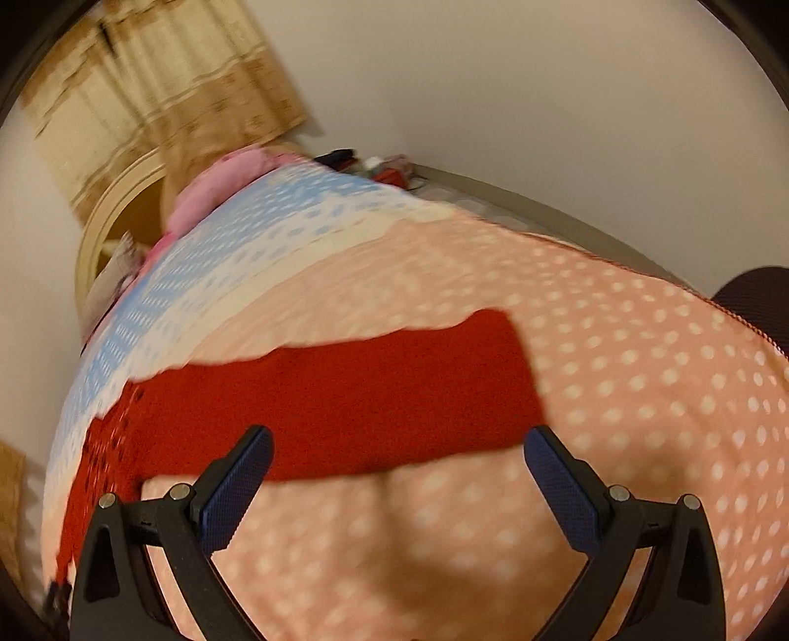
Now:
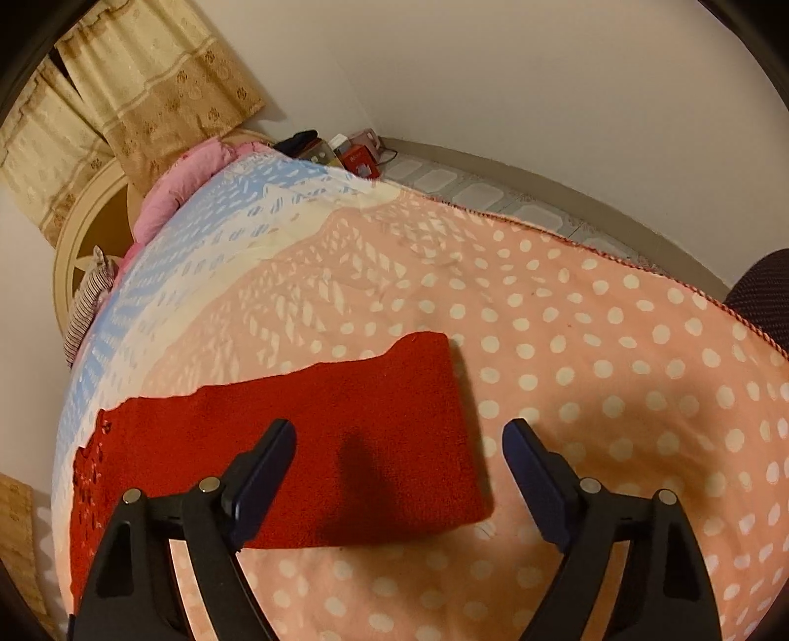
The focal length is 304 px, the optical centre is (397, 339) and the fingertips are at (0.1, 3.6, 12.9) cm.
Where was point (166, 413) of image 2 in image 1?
[224, 376]
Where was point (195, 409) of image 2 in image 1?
[268, 367]
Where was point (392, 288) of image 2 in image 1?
[458, 280]
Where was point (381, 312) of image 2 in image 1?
[451, 296]
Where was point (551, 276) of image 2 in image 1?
[580, 280]
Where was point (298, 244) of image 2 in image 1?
[366, 243]
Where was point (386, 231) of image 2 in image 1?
[447, 240]
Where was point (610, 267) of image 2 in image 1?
[626, 275]
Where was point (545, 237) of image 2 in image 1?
[574, 253]
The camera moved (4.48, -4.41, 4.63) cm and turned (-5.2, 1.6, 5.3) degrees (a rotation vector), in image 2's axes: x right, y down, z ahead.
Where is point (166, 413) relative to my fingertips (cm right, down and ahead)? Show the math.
Same point in image 1: (224, 376)
Lens distortion: too large to triangulate
Depth by eye ≈ 22.0 cm
Right of the camera ≈ -22.0 cm
Down from the camera ≈ 7.1 cm
Offset = (right, down, depth) - fingertips = (-22.0, 7.1, 22.0) - (0.1, 3.6, 12.9) = (-22.1, 3.5, 9.1) cm
Is that point where the fingertips would close? no
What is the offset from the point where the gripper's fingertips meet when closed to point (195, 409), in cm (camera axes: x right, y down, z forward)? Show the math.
Same point in image 1: (268, 367)
Lens distortion: too large to triangulate
Depth by eye ≈ 19.9 cm
Right of the camera ≈ -16.2 cm
Down from the camera ≈ 5.6 cm
Offset = (right, down, depth) - fingertips = (-16.2, 5.6, 19.9) - (0.1, 3.6, 12.9) = (-16.3, 2.0, 7.0) cm
Is that point where the fingertips would close? no
